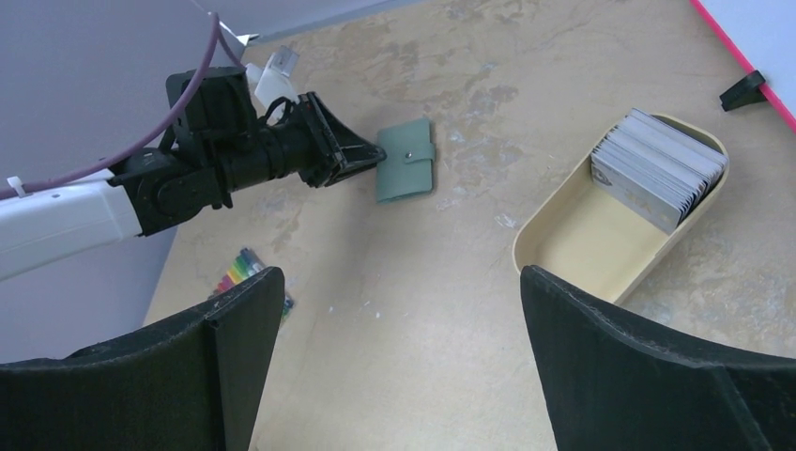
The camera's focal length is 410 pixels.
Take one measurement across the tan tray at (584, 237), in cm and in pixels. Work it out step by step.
True size: about 10.5 cm
Edge pixels: (570, 174), (664, 255)
Apparent size = sqrt((664 - 570)^2 + (255 - 174)^2) = 124 px
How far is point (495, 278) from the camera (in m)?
0.42
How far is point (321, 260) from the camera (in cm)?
54.8
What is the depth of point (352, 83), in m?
0.63
